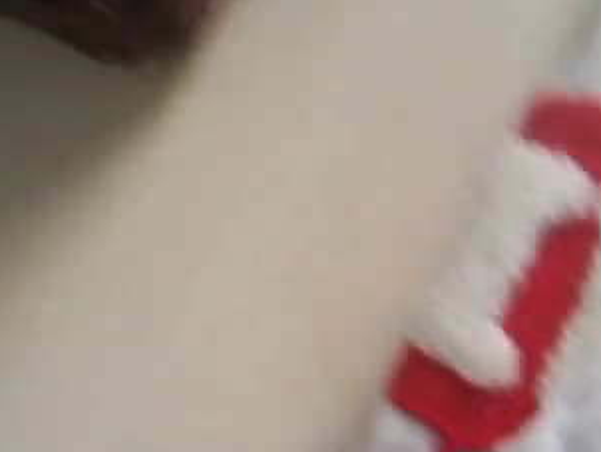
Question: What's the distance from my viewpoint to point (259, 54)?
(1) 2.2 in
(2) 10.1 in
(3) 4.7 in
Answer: (2)

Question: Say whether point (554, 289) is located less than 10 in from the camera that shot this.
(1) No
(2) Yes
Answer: (2)

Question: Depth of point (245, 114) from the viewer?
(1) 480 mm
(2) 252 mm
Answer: (2)

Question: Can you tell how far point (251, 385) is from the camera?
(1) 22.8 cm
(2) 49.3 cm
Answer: (1)

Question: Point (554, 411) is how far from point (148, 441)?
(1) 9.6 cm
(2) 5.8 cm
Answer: (1)

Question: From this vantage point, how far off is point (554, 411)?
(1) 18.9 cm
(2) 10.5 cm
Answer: (1)

